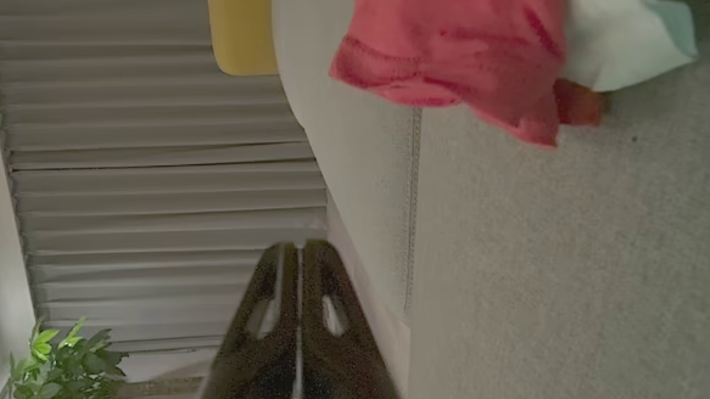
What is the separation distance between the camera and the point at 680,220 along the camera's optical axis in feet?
0.52

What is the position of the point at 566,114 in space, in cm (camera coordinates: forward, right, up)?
(17.7, 6.0, 2.4)

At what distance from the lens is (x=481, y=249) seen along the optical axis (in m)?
0.28

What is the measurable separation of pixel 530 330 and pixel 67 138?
3861 mm

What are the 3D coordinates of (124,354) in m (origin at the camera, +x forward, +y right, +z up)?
(4.079, -1.623, -1.099)

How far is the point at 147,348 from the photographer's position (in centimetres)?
413.5

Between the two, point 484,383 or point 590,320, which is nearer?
point 590,320

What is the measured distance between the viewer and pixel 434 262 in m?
0.36

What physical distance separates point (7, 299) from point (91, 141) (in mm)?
1226

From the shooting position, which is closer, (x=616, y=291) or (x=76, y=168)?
(x=616, y=291)

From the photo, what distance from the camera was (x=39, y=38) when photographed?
11.139ft

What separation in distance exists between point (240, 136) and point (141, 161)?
2.121 ft

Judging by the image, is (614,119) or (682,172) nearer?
(682,172)

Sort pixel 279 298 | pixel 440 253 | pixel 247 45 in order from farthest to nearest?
pixel 247 45
pixel 440 253
pixel 279 298

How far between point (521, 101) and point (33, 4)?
3.87 metres

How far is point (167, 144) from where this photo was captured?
3.70m

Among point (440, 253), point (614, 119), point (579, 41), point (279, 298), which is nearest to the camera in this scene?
point (279, 298)

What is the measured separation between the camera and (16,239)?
143.48 inches

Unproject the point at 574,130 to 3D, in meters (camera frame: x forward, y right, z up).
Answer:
(0.201, 0.070, 0.022)

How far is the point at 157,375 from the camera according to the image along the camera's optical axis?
385.6 cm

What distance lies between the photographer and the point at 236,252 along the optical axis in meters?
4.00

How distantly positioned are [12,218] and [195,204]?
115.1cm

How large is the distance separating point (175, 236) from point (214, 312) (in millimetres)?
612
